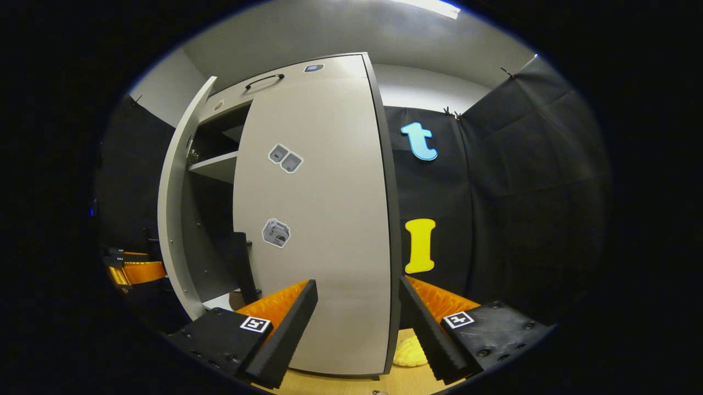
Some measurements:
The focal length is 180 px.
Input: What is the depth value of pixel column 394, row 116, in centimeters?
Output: I'd estimate 94.6cm.
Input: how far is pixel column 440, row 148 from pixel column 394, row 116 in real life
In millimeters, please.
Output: Looks like 364mm.
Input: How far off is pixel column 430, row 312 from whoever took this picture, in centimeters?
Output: It's about 7.8cm away.
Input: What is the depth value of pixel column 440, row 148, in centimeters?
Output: Somewhere near 89.6cm.
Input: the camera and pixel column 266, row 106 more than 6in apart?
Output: Yes.
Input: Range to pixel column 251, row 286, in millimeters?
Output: Roughly 201mm.
